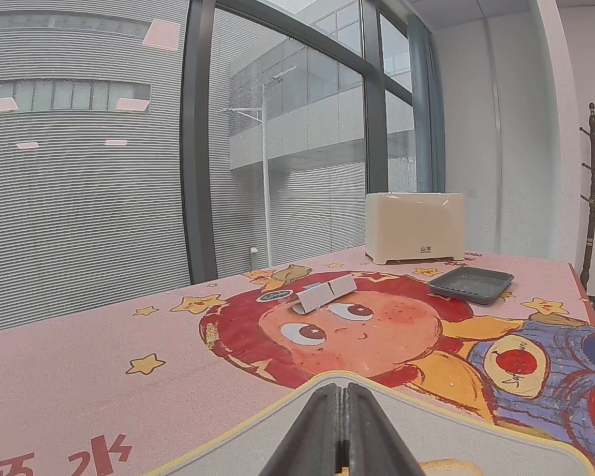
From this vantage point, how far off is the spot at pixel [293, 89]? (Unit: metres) 1.51
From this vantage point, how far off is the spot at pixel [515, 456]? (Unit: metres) 0.09
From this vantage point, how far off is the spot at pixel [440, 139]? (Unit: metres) 2.44
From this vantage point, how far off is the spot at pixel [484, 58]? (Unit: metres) 2.04
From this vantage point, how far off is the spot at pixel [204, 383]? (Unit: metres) 0.20
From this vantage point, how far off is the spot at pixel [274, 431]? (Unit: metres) 0.14
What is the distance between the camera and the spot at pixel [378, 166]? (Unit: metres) 2.04
